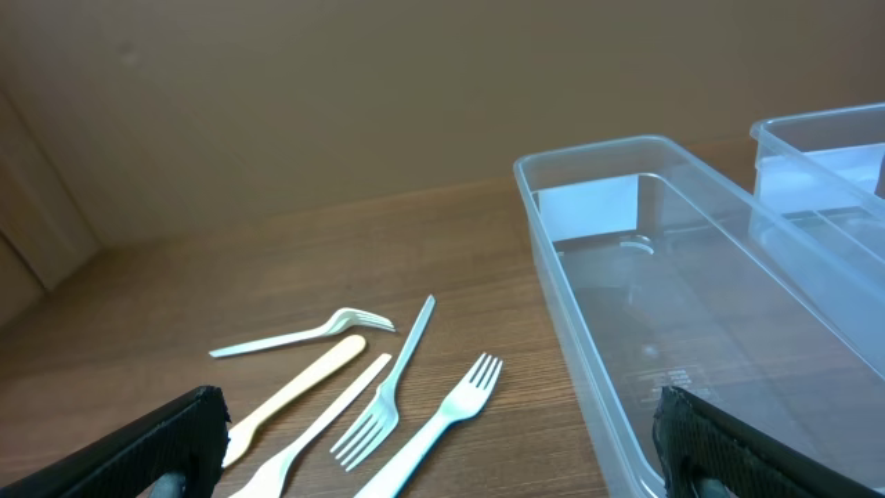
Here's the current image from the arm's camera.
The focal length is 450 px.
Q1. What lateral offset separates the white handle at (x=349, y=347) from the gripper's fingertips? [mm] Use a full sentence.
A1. To line the gripper up with the white handle at (x=349, y=347), it needs to move 77 millimeters to the left.

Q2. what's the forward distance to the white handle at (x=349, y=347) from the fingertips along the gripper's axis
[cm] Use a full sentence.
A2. The approach-axis offset between the TCP and the white handle at (x=349, y=347) is 22.5 centimeters.

